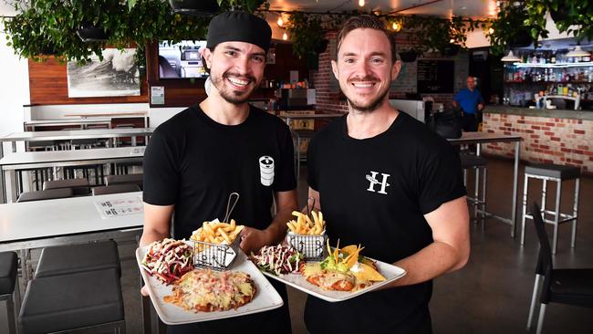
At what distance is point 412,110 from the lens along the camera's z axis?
32.9 feet

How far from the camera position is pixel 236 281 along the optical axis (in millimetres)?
1488

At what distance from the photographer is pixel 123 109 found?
1314 centimetres

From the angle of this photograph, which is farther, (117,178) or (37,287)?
(117,178)

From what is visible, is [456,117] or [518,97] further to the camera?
[518,97]

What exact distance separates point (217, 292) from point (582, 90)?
12441 millimetres

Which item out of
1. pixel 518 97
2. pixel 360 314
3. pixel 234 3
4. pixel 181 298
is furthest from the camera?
pixel 518 97

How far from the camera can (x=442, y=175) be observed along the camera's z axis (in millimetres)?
1619

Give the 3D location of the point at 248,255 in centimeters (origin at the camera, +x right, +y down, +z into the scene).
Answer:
(-16, 30, 179)

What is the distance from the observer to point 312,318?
6.19 ft

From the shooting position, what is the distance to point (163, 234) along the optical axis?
6.08 feet

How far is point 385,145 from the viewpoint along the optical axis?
170 cm

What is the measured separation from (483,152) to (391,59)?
10.4 metres

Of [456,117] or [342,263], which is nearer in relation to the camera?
[342,263]

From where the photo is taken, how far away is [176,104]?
8531 millimetres

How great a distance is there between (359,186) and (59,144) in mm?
8135

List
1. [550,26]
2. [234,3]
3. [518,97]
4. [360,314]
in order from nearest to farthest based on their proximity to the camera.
[360,314] → [234,3] → [550,26] → [518,97]

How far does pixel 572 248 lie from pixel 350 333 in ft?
13.9

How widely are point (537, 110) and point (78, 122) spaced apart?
860 cm

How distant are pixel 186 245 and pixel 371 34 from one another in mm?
874

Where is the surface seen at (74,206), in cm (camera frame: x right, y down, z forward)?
(-132, 24, 319)

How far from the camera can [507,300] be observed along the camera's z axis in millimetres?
3965

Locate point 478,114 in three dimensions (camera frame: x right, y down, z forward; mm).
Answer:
(4061, -1170, 12008)
